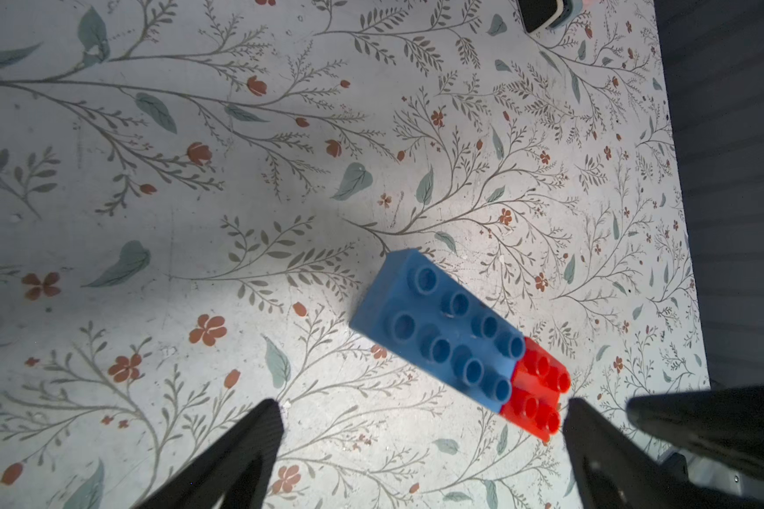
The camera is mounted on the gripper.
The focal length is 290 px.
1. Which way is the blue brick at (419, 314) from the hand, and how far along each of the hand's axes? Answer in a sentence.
The fingertips will meet the blue brick at (419, 314) after a gripper-frame move of 0 mm to the left, 27 mm up and 13 mm forward.
